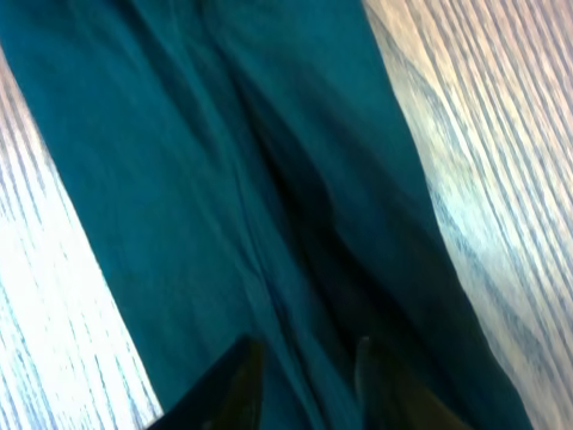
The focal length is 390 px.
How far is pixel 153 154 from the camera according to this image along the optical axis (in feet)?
0.513

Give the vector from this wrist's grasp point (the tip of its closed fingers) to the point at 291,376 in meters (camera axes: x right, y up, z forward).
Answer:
(-0.003, -0.027, 0.053)

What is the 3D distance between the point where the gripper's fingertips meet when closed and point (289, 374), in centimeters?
6.0

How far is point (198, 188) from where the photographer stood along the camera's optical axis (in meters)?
0.153

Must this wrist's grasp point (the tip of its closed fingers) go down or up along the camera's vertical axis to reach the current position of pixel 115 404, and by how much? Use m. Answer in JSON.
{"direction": "down", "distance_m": 0.043}

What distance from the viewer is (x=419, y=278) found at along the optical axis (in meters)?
0.144

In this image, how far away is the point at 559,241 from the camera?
139 millimetres

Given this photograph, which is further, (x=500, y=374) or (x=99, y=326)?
(x=99, y=326)

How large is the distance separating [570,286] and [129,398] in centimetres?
17.8

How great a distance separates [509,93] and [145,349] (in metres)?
0.173

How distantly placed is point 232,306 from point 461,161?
104 millimetres

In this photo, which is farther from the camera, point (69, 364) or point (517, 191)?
point (69, 364)

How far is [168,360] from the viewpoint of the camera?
0.155m

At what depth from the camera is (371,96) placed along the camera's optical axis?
5.75 inches

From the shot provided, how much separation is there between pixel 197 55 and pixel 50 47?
6.2 centimetres

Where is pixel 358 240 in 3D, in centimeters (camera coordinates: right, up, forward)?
(2.7, -1.0, 14.5)

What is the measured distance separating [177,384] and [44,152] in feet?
0.358

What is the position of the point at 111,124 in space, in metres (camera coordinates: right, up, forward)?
(-0.070, 0.036, 0.159)

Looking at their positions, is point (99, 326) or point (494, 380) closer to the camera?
point (494, 380)

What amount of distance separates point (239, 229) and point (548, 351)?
0.126m

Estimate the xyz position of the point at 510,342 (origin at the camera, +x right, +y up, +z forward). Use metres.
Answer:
(0.085, -0.048, 0.141)

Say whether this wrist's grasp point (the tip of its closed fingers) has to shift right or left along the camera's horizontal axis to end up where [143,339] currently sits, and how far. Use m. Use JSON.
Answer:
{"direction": "left", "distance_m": 0.062}

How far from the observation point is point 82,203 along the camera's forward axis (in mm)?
161

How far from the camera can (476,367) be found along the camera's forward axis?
14.1cm

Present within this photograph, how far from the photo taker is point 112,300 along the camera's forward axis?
161 millimetres
